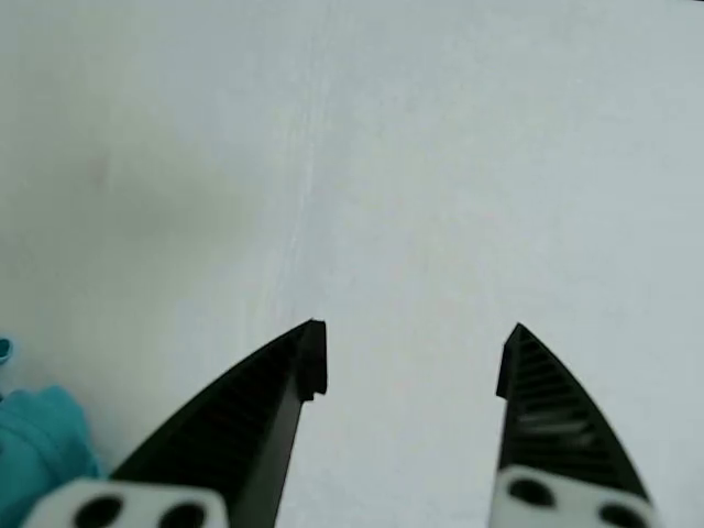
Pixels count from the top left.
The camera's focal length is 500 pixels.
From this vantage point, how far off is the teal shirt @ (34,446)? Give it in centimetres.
Around 21.3 centimetres.
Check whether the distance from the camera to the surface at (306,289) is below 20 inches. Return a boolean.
True
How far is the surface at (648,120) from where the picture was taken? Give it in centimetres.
Roughly 28.8 centimetres from the viewpoint.
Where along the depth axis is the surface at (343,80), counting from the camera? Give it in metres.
Roughly 0.290 metres.
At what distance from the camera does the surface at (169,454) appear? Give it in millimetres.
Estimated at 85 millimetres.
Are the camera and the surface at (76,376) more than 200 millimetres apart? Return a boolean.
True
